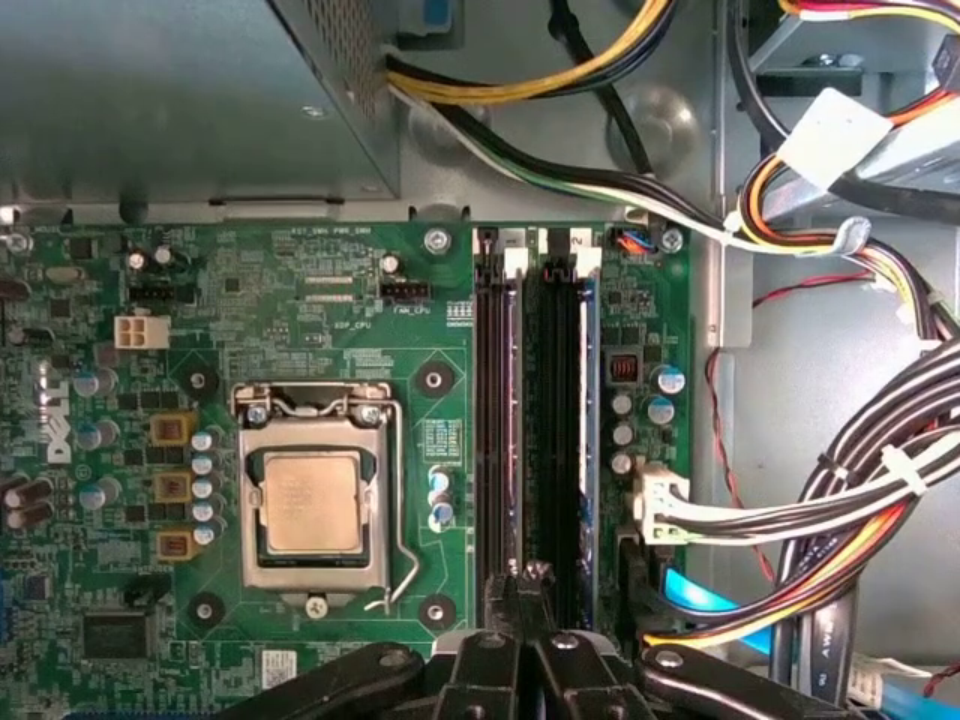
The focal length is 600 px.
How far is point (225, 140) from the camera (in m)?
0.136
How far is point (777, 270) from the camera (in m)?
0.200
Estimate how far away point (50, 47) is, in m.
0.092
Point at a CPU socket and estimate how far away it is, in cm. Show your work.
Pixel: (321, 453)
Opposite edges: (317, 383), (317, 591)
Span in the image = 591 - 383 = 208 px
True span ≈ 6.7 cm
Depth = focal length · true span / span in the image = 600 · 6.7 / 208 = 19.3 cm
